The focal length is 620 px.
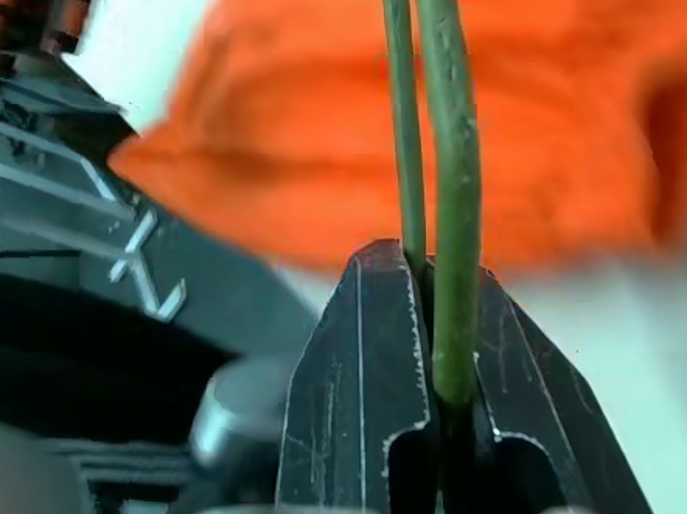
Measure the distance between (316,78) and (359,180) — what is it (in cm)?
7.3

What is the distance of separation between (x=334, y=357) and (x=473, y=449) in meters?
0.017

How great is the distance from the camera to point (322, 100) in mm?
274

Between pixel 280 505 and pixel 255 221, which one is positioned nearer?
pixel 280 505

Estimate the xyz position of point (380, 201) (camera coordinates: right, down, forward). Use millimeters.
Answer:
(14, -21, 226)

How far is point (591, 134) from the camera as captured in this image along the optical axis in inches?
6.47

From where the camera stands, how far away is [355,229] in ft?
0.755

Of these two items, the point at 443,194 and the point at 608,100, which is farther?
the point at 608,100

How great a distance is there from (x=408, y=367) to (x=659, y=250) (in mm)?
118

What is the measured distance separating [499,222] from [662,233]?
46 mm

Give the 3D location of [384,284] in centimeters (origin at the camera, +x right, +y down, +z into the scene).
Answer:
(0.5, 0.3, 7.4)

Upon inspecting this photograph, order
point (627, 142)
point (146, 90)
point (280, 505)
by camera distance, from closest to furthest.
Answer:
point (280, 505) < point (627, 142) < point (146, 90)

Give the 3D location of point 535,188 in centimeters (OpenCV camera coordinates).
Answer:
(5.6, -2.0, 17.5)

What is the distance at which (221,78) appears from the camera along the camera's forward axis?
358 mm

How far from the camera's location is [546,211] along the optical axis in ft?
0.563

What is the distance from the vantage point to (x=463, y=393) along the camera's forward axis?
0.062 m

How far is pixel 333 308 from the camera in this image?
0.072 metres

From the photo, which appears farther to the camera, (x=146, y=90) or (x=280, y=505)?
(x=146, y=90)

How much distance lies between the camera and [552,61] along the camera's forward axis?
18.3 centimetres

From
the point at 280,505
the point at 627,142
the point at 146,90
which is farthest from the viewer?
the point at 146,90

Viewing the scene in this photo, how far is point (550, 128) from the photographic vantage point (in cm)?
17.6
